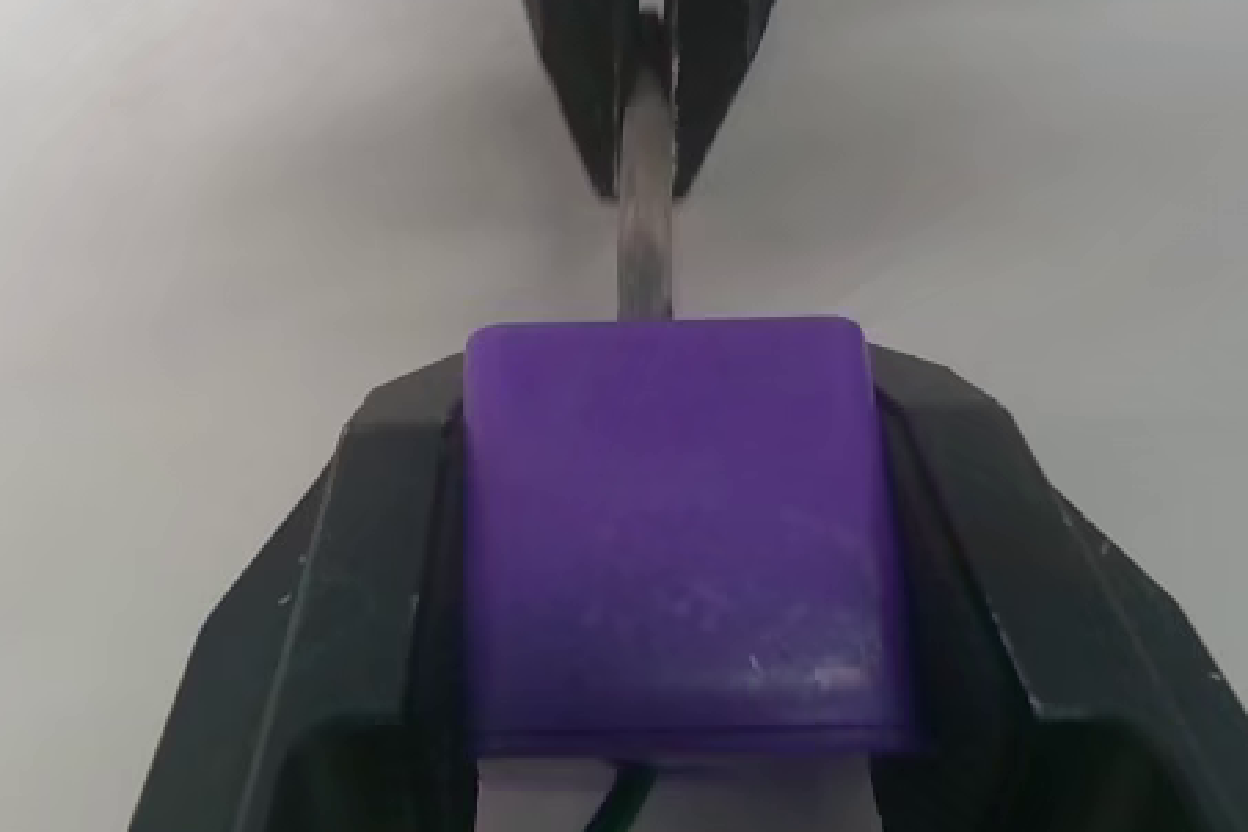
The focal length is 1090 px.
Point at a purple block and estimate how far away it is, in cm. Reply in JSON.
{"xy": [676, 535], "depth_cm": 7.1}
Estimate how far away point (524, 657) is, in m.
0.07
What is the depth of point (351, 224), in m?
0.12
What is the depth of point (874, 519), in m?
0.07
